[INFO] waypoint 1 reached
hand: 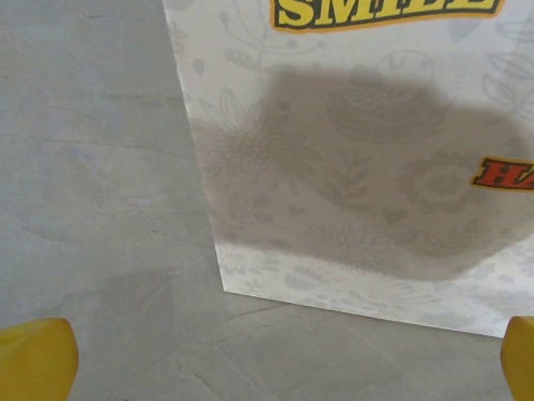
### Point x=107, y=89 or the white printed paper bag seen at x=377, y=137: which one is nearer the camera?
the white printed paper bag seen at x=377, y=137

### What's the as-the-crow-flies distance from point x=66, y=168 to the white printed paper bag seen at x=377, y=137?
about 6.2 inches

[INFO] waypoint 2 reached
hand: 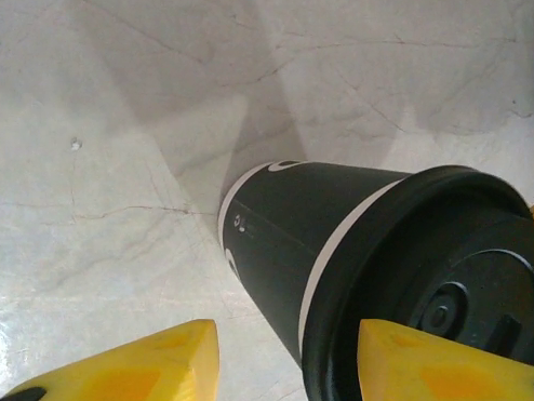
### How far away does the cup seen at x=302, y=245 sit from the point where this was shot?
about 5.0 inches

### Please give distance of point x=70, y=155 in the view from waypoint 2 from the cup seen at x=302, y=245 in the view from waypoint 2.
about 4.1 inches

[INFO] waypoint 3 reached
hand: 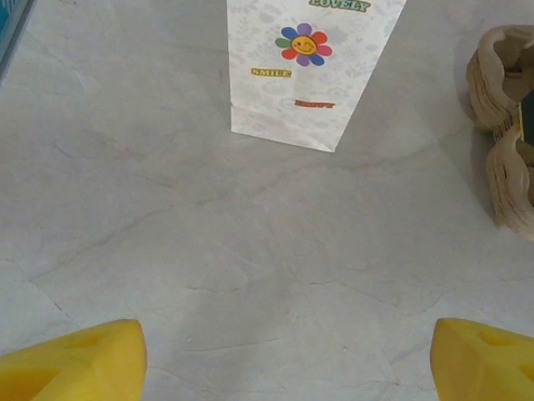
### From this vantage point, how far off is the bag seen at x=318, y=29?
about 11.1 inches

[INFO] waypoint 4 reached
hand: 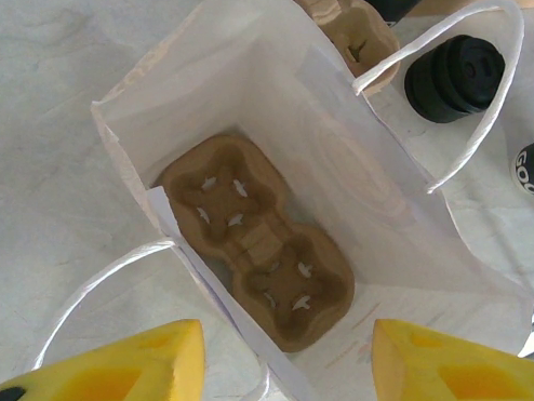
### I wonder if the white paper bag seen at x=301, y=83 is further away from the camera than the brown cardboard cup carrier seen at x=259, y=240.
no

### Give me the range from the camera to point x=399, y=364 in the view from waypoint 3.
about 15.0 inches

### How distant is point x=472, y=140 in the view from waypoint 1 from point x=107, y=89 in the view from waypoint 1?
about 7.8 inches

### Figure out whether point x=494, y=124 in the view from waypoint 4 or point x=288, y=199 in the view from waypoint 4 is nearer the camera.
point x=288, y=199 in the view from waypoint 4

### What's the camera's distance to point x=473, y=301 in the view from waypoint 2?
about 4.2 inches

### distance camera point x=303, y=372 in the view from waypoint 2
about 4.1 inches

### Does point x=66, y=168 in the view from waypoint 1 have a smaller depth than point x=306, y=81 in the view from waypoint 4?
yes

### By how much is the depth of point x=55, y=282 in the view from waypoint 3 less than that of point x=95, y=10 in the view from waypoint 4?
3.1 inches

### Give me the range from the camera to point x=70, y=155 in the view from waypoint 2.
about 6.8 inches

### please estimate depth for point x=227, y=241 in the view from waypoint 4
about 16.4 inches

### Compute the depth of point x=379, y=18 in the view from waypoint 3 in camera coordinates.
about 10.3 inches

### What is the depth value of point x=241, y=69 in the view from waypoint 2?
about 7.7 inches

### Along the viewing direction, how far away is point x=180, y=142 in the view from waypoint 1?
about 7.9 inches

